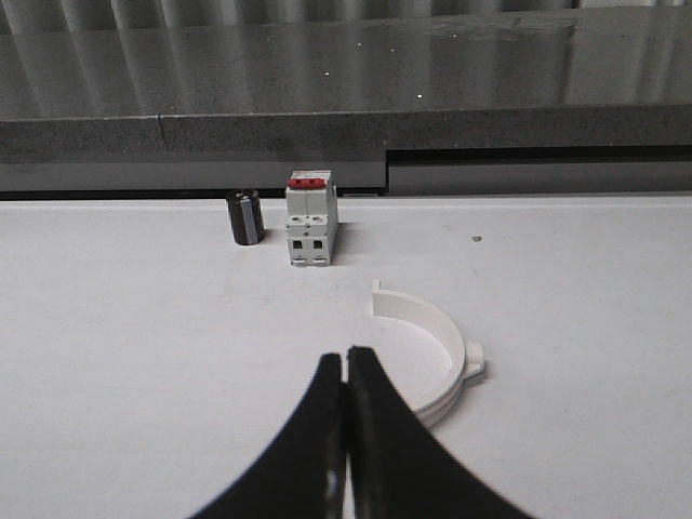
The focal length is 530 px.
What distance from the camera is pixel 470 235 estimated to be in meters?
0.495

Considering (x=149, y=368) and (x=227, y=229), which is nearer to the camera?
(x=149, y=368)

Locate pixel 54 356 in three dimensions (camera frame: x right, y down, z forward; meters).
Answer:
(-0.206, 0.078, 0.384)

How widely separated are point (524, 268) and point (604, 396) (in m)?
0.140

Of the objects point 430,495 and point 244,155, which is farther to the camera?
point 244,155

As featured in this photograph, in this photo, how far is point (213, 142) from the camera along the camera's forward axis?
0.548m

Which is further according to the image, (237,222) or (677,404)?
(237,222)

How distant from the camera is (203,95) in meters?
0.596

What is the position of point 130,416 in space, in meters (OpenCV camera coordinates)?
(-0.131, 0.105, 0.332)

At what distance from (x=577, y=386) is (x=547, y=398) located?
23 mm

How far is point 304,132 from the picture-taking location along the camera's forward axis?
0.532 meters

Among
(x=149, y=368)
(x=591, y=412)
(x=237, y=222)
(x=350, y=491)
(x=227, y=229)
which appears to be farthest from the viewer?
(x=227, y=229)

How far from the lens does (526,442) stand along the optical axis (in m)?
0.299

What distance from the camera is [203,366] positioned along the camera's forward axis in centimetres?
36.6

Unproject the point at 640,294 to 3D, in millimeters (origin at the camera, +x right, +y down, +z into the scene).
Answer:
(225, 36, 406)

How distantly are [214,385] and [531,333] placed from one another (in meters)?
0.220

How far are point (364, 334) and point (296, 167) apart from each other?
0.245m

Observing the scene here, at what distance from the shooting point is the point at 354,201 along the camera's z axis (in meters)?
0.567

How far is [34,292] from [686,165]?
618 millimetres

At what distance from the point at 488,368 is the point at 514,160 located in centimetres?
27.6

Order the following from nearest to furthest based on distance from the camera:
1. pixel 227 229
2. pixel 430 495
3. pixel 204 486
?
pixel 430 495 → pixel 204 486 → pixel 227 229

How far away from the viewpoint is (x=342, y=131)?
20.74 inches

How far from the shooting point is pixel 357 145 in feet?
1.747
